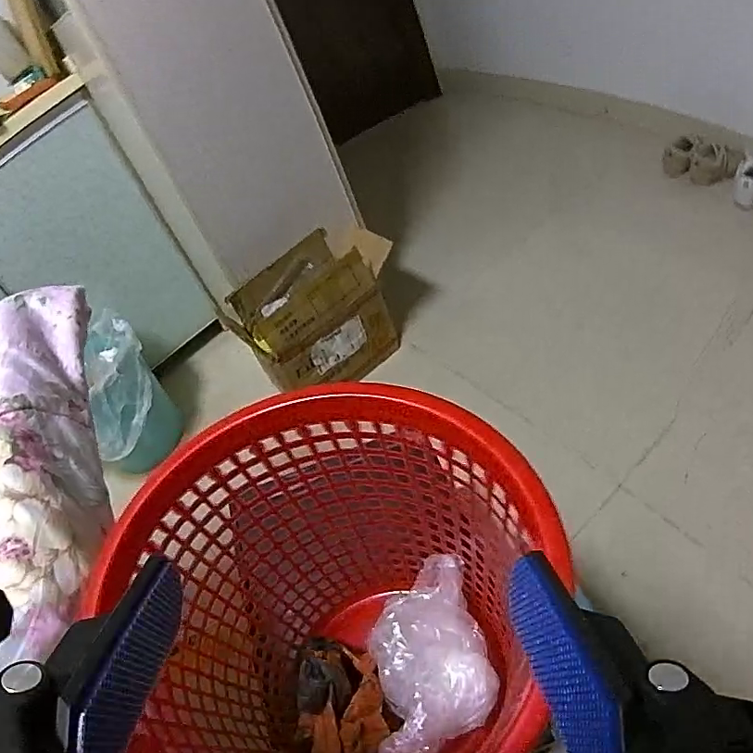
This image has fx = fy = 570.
(1) Which vertical direction in the image is the cardboard box at (312,317) from the red basket at (312,506)? Answer up or down.
Solution: Up
(2) Would you say the cardboard box at (312,317) is wider than 5.7 inches?
Solution: Yep
(3) Can you tell whether the cardboard box at (312,317) is farther from the camera or closer to it than the red basket at (312,506)?
Solution: Farther
